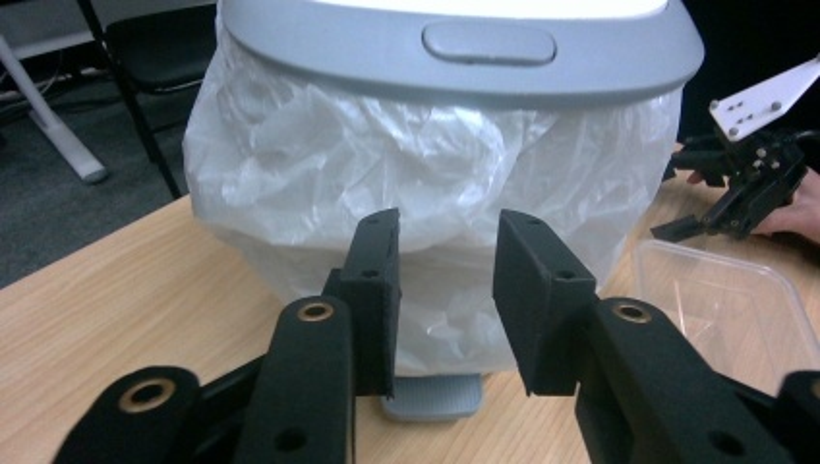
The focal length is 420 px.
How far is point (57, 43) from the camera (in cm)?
135.0
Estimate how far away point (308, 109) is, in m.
0.127
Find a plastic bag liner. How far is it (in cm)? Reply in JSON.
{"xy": [312, 155], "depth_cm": 13.3}
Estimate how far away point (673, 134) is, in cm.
14.3
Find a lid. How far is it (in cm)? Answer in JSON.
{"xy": [554, 53], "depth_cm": 12.9}
